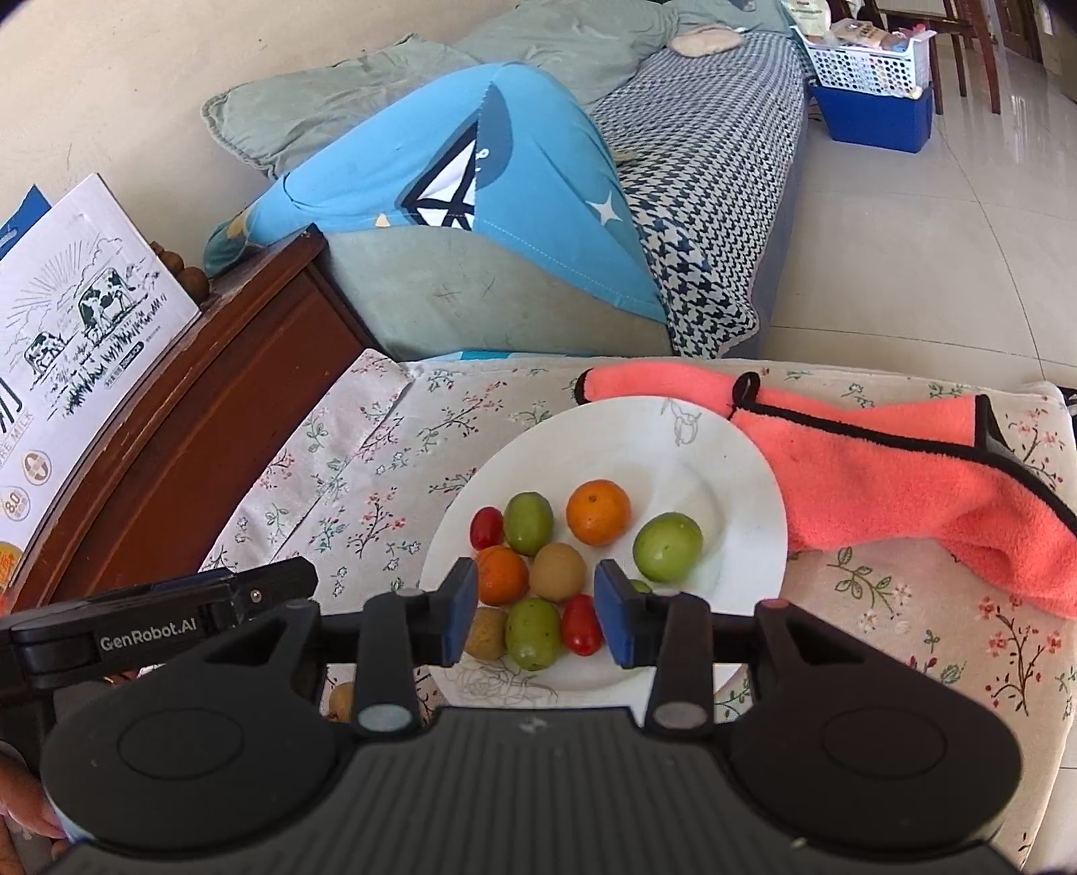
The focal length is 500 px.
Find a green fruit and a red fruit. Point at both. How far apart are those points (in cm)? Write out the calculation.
Green fruit: pixel (667, 545), depth ≈ 21.8 cm
Red fruit: pixel (581, 633), depth ≈ 21.9 cm
Difference in the image plane ≈ 5.6 cm
Depth difference = 21.9 − 21.8 = 0.1 cm
Total distance = √(difference in the image plane² + depth difference²) = √(5.6² + 0.1²) = 5.6 cm
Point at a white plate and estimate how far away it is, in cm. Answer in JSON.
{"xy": [671, 453], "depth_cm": 27.4}
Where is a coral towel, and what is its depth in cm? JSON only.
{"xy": [929, 469], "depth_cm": 16.3}
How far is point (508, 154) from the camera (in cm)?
29.1
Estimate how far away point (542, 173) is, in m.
0.297
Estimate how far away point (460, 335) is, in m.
0.478
